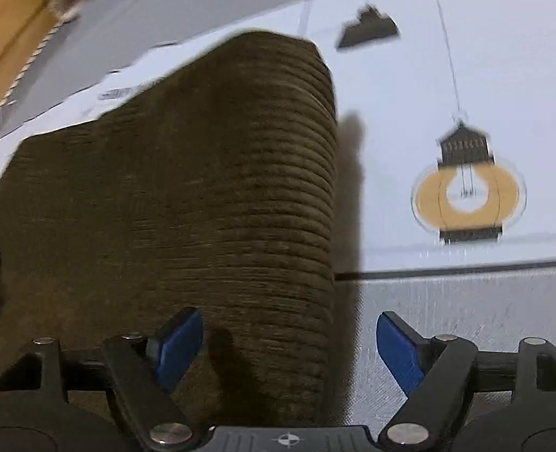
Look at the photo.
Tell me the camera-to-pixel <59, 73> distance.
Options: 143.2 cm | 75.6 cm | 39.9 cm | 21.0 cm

75.6 cm

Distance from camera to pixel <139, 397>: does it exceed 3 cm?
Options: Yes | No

Yes

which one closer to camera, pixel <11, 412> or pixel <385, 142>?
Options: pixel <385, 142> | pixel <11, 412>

pixel <11, 412>

